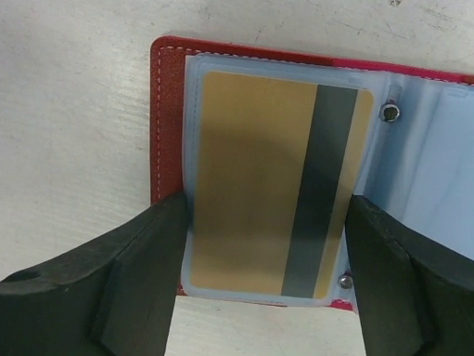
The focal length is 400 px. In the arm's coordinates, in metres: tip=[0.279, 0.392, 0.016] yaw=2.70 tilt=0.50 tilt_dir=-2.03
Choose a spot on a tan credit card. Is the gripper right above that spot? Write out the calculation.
Tan credit card: at (282, 127)
Spot straight below the gripper: (264, 200)
Error right in the picture: about 0.006 m
Error up in the picture: about 0.029 m
Picture right, in the arm's axes = (cos(yaw), sin(yaw)) = (cos(2.70), sin(2.70)) = (-0.904, 0.427)
Picture up, in the arm's axes = (-sin(yaw), cos(yaw)) = (-0.427, -0.904)
Move = error right * picture right + error up * picture up = 0.006 * (-0.904, 0.427) + 0.029 * (-0.427, -0.904) = (-0.018, -0.024) m
Target = tip + move = (0.279, 0.392) + (-0.018, -0.024) = (0.261, 0.368) m
Distance to move = sqrt((-0.018)^2 + (-0.024)^2) = 0.030 m
Lined up (within 0.02 m)? 0.030 >= 0.02, so no
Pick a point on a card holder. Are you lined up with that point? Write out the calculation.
Card holder: at (467, 167)
Spot straight below the gripper: (264, 200)
Error right in the picture: about 0.072 m
Error up in the picture: about 0.014 m
Picture right, in the arm's axes = (cos(yaw), sin(yaw)) = (cos(2.70), sin(2.70)) = (-0.904, 0.427)
Picture up, in the arm's axes = (-sin(yaw), cos(yaw)) = (-0.427, -0.904)
Move = error right * picture right + error up * picture up = 0.072 * (-0.904, 0.427) + 0.014 * (-0.427, -0.904) = (-0.071, 0.018) m
Target = tip + move = (0.279, 0.392) + (-0.071, 0.018) = (0.208, 0.410) m
Distance to move = sqrt((-0.071)^2 + 0.018^2) = 0.073 m
Lined up (within 0.02 m)? 0.073 >= 0.02, so no
